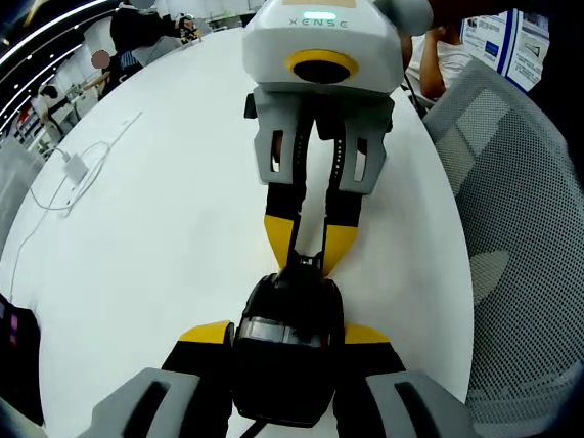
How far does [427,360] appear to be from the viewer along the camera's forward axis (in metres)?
0.13

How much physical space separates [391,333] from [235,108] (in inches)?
14.63

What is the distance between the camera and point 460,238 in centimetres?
17.9

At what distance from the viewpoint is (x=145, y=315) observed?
0.15 m

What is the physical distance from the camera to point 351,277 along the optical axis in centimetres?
17.0

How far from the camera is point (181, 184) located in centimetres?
23.5

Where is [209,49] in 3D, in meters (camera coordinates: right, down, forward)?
(-0.366, -0.760, 0.693)

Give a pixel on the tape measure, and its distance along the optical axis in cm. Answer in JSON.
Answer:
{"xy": [286, 355], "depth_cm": 6.8}

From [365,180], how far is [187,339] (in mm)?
131

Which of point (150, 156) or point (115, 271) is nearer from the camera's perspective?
point (115, 271)

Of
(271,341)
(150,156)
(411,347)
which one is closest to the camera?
(271,341)

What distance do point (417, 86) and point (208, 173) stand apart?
1.00m

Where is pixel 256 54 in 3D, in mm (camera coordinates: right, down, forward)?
(-13, -63, 65)

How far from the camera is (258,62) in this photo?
0.07 meters

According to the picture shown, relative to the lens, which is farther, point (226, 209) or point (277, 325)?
point (226, 209)

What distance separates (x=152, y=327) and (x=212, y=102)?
37.5 cm

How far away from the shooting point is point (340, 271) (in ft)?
0.57

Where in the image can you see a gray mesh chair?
[540, 232]

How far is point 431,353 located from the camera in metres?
0.13
